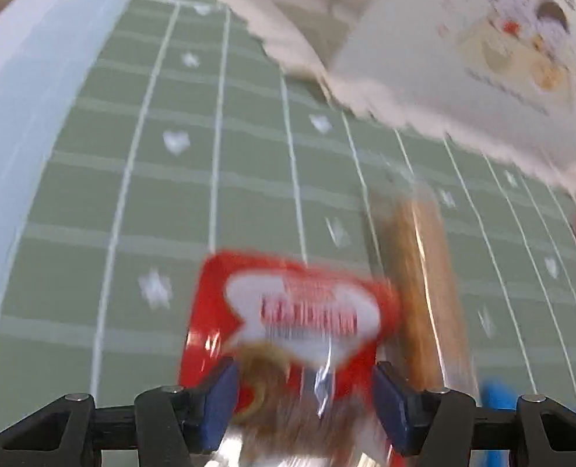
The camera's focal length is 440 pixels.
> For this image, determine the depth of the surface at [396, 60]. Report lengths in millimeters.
Close to 349 mm.
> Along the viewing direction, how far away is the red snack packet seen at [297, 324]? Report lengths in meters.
That's 0.151 m.
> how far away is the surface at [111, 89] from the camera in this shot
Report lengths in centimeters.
It's roughly 26.2 cm from the lens.
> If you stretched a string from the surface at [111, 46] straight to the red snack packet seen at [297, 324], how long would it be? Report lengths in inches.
roughly 10.4 in
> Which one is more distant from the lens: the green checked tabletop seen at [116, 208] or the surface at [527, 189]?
The surface at [527, 189] is farther.
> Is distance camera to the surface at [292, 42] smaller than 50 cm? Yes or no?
Yes
